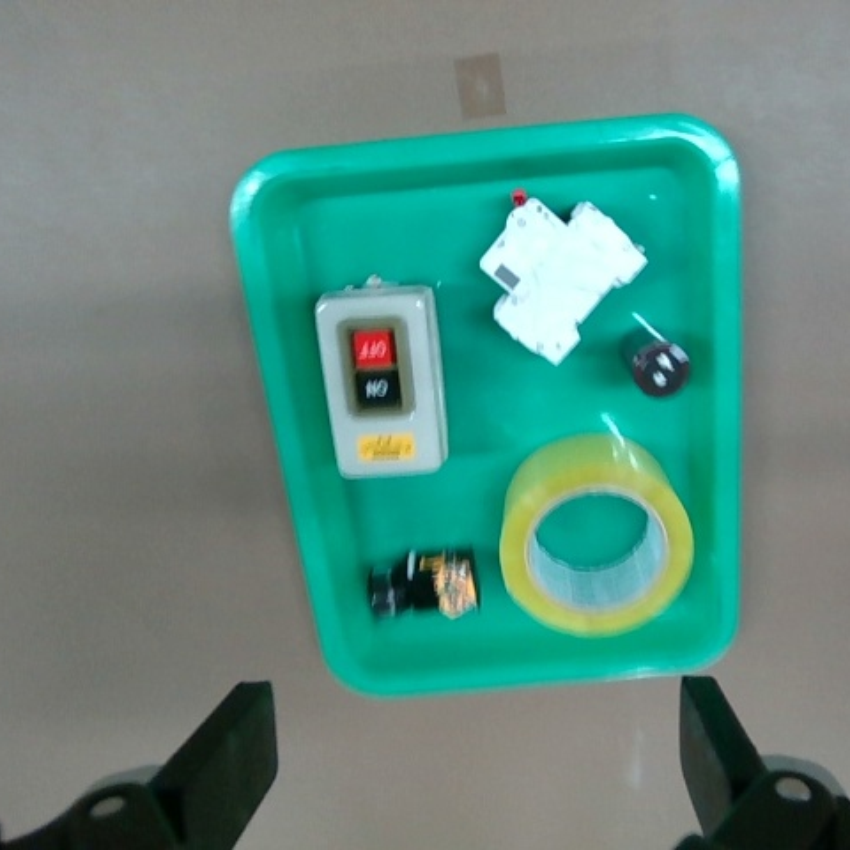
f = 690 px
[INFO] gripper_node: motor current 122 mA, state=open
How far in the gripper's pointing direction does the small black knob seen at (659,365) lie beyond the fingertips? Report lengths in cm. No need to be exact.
20 centimetres

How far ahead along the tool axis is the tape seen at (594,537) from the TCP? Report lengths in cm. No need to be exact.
28 centimetres

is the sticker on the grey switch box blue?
No, it's yellow.

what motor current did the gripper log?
122 mA

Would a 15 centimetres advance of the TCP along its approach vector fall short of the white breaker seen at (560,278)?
yep

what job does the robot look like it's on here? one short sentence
It seems to be picking or sorting items in a tray.

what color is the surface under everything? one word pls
Brown

